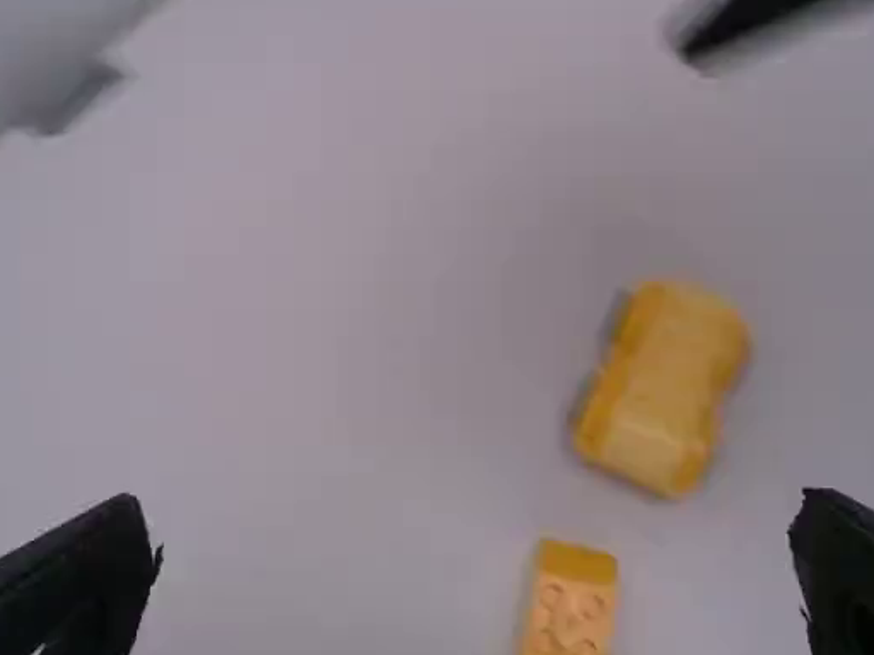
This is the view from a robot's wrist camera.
Is the small yellow block seen at 572,596 positioned to the left or right of the gripper in this frame? Answer in JSON.
Answer: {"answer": "right"}
Which vertical adjustment, up or down in the camera picture, aims the jaws straight at the small yellow block seen at 572,596? Answer in JSON.
Answer: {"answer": "down"}
What's the forward offset of the small yellow block seen at 572,596 from the fingertips along the tool axis? [cm] Roughly is fine. Answer in JSON.
Answer: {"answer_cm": 11}
